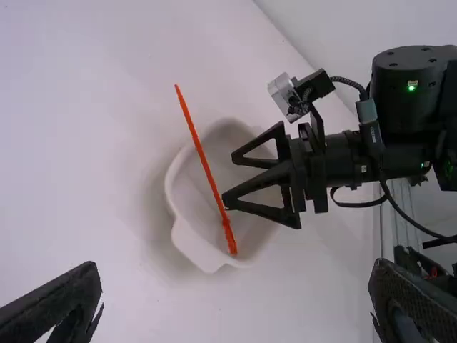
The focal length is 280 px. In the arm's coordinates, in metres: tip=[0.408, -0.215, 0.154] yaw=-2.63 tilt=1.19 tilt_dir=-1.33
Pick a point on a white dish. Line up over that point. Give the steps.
White dish: pixel (182, 221)
Spot straight below the gripper: (103, 335)
Error right in the picture: about 0.037 m
Error up in the picture: about 0.093 m
Picture right, in the arm's axes = (cos(yaw), sin(yaw)) = (cos(-2.63), sin(-2.63)) = (-0.872, -0.490)
Picture up, in the arm's axes = (-sin(yaw), cos(yaw)) = (0.490, -0.872)
Move = error right * picture right + error up * picture up = 0.037 * (-0.872, -0.490) + 0.093 * (0.490, -0.872) = (0.013, -0.099) m
Target = tip + move = (0.408, -0.215) + (0.013, -0.099) = (0.421, -0.314) m
Length of the move = sqrt(0.013^2 + (-0.099)^2) = 0.100 m
Lined up to begin with (within 0.02 m)? 0.100 >= 0.02, so no
